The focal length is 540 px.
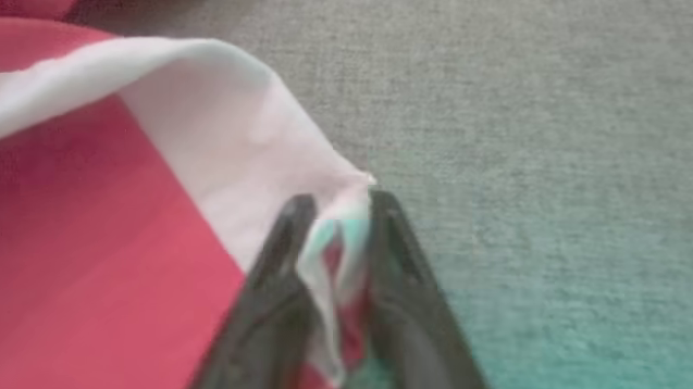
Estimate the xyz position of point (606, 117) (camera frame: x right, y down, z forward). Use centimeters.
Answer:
(5.4, -1.6, 11.2)

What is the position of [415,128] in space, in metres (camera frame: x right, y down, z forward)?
(0.014, -0.014, 0.113)

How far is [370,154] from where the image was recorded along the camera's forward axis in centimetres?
11.0

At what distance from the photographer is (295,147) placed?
0.349 ft

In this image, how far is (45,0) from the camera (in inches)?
5.37

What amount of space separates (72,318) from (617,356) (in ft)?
0.299

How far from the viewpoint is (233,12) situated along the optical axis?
0.453 ft

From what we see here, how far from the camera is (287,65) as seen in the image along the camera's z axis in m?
0.125

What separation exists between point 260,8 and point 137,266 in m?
0.076

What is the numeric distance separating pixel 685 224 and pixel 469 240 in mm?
39

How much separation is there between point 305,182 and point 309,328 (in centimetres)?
3.2

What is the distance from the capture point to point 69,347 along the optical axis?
90 mm

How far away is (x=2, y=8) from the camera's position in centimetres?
13.2

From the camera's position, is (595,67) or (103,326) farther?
(595,67)

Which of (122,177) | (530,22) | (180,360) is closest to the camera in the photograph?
(180,360)

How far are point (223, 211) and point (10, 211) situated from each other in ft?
0.141

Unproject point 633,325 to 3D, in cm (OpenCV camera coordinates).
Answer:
(4.7, 2.1, 8.9)

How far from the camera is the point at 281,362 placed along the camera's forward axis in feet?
0.238

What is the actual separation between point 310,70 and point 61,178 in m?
0.059

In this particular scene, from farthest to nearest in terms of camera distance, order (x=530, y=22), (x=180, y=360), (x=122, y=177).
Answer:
(x=530, y=22) → (x=122, y=177) → (x=180, y=360)

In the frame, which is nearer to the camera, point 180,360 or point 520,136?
point 180,360

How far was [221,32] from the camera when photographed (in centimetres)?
13.3
